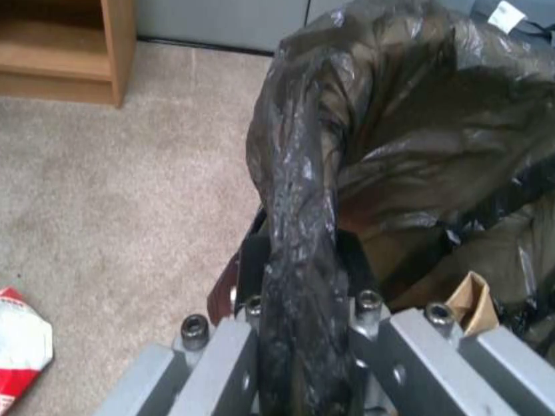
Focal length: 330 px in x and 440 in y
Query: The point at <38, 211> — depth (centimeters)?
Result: 64.8 cm
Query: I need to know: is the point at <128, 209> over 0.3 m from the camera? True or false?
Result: true
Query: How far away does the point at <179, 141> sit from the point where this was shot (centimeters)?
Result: 86.2 cm
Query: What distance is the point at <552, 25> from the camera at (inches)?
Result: 30.6 in
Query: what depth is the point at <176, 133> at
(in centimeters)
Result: 87.8 cm
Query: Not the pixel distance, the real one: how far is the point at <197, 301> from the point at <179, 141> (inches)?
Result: 15.2 in
